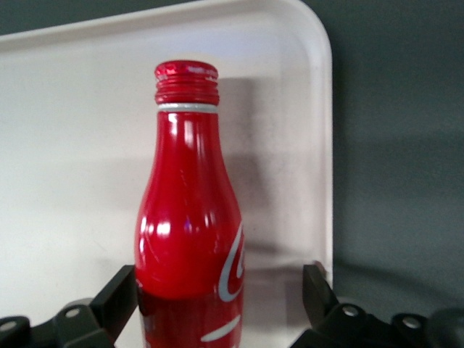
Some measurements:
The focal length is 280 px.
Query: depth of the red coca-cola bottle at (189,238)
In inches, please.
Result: 4.8in
